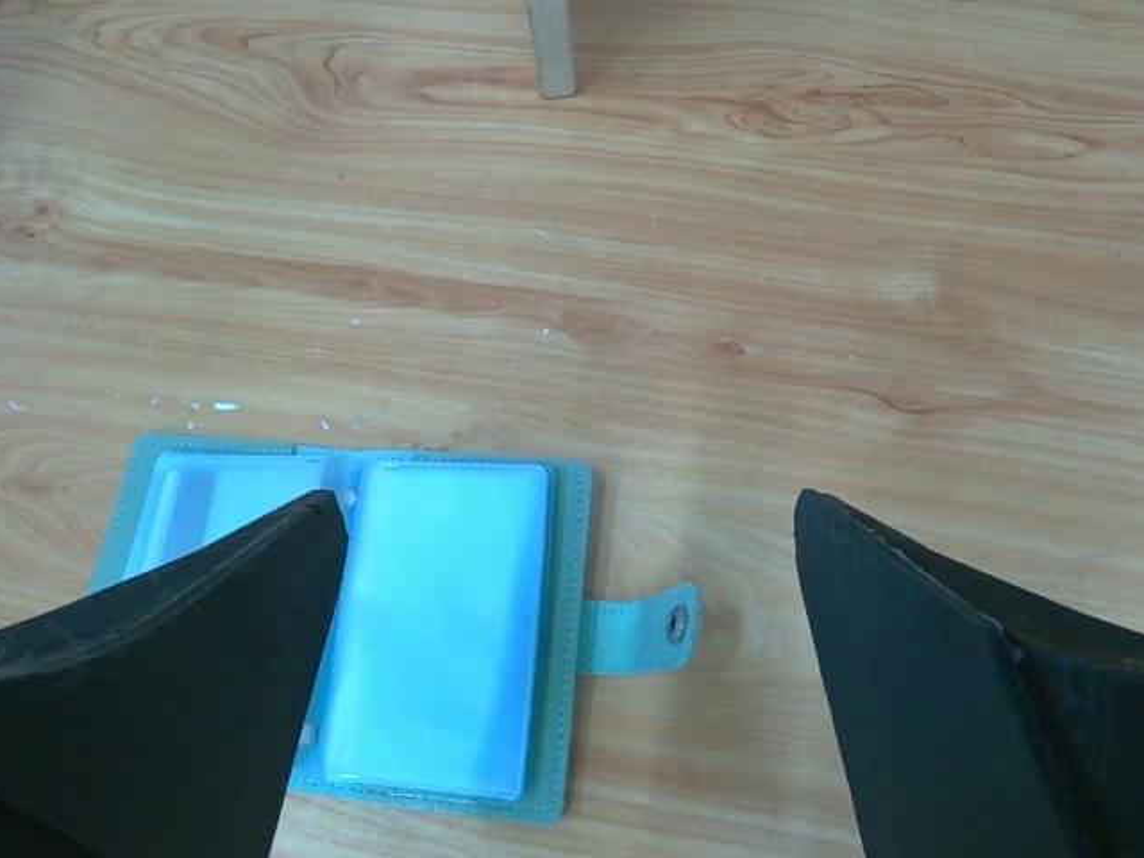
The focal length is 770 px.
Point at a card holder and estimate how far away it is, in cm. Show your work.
Pixel: (469, 630)
Edge pixels: (372, 801), (415, 451)
Span in the image = √((415 - 372)² + (801 - 451)²) = 353 px
True span ≈ 10.2 cm
Depth = focal length · true span / span in the image = 770 · 10.2 / 353 = 22.2 cm
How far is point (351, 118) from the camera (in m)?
0.308
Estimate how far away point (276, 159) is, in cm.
30.4
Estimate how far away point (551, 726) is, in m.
0.217
